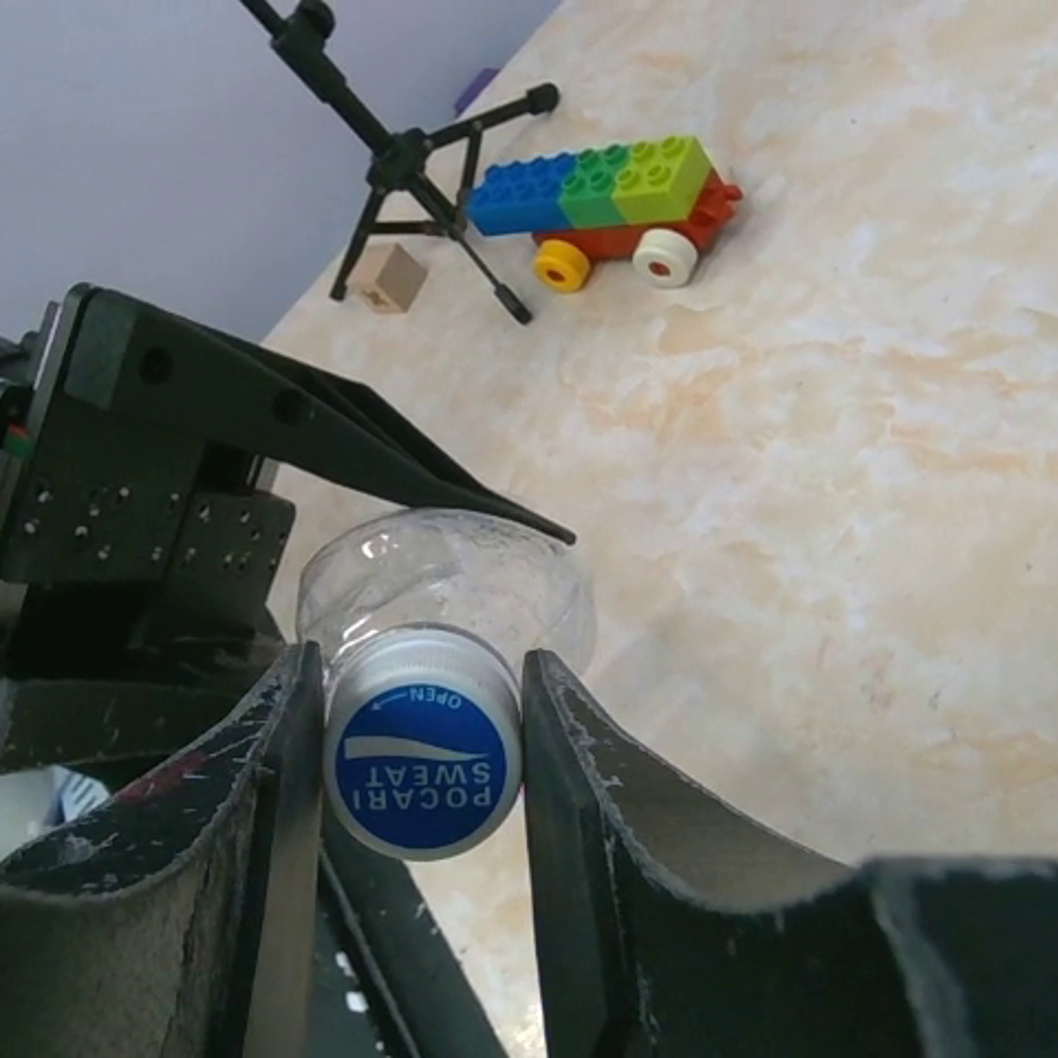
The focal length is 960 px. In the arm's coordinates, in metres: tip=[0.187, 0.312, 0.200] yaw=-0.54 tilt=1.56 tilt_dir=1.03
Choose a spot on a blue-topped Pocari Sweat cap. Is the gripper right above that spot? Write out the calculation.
Blue-topped Pocari Sweat cap: at (422, 757)
Spot straight below the gripper: (431, 666)
Error right in the image: about 0.003 m
Error up in the image: about -0.018 m
Image right, in the arm's axes = (cos(yaw), sin(yaw)) = (cos(-0.54), sin(-0.54)) = (0.858, -0.514)
Image up, in the arm's axes = (-sin(yaw), cos(yaw)) = (0.514, 0.858)
Move = error right * image right + error up * image up = 0.003 * (0.858, -0.514) + (-0.018) * (0.514, 0.858) = (-0.007, -0.017) m
Target = tip + move = (0.187, 0.312) + (-0.007, -0.017) = (0.180, 0.295) m
Length of the move = sqrt((-0.007)^2 + (-0.017)^2) = 0.018 m
Lined up (within 0.02 m)? 0.018 < 0.02, so yes
